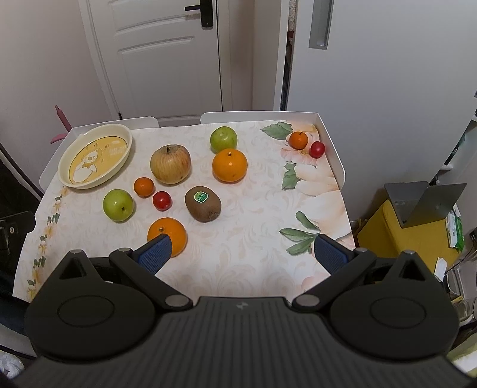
<question>open gripper how much for the kiwi?</question>
<answer>5.0cm</answer>
<question>Report the point-to-point distance between the kiwi at (202, 202) and the large apple at (118, 203).</question>
<answer>14.1cm</answer>
<question>Given the kiwi and the cream plate, return the one farther from the camera.</question>
<answer>The cream plate</answer>
<question>I'd like to know the distance between the cream plate at (97, 155) and the orange at (167, 225).</question>
<answer>30.6cm</answer>
